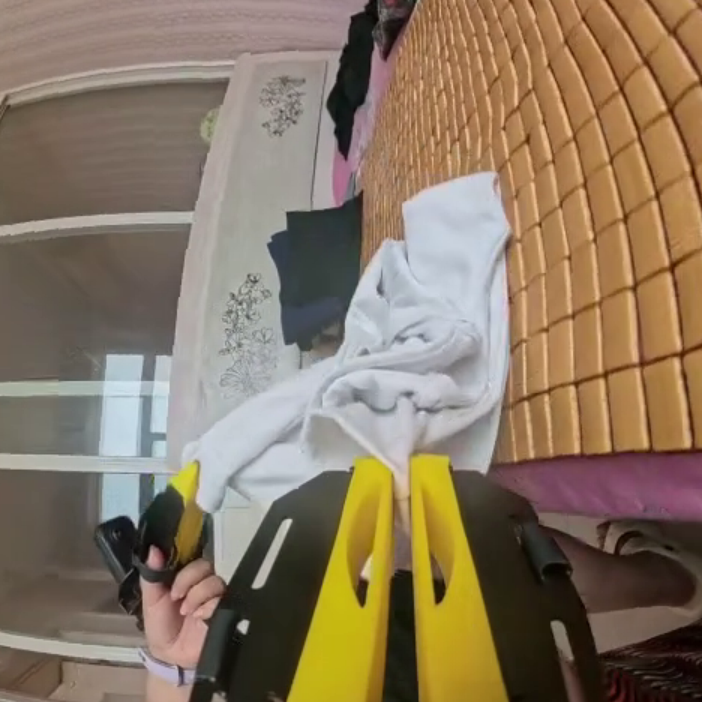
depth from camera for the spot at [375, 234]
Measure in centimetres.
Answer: ~81.0 centimeters
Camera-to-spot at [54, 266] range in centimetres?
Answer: ~152.7 centimeters
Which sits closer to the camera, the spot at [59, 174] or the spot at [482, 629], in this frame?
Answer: The spot at [482, 629]
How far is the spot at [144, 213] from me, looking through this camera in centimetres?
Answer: ~157.3 centimeters
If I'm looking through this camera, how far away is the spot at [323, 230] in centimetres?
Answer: ~103.7 centimeters
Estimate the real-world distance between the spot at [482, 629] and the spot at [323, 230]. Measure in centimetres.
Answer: ~104.2 centimeters
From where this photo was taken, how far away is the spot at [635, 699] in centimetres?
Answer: ~17.8 centimeters
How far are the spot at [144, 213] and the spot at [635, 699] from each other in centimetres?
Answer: ~189.9 centimeters
